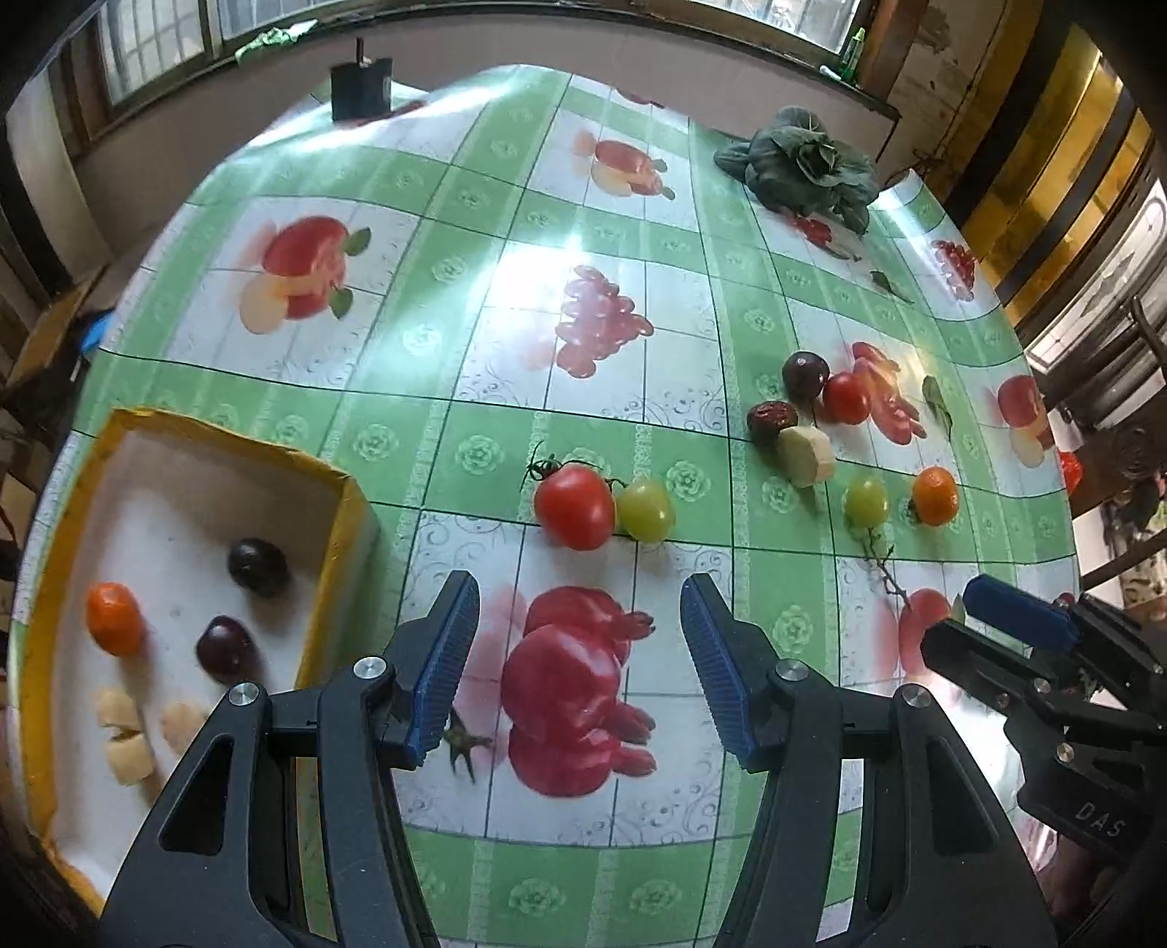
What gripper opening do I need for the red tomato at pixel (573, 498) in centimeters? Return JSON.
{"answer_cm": 3.0}
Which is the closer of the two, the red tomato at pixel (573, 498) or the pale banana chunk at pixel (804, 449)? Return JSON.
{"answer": "red tomato"}
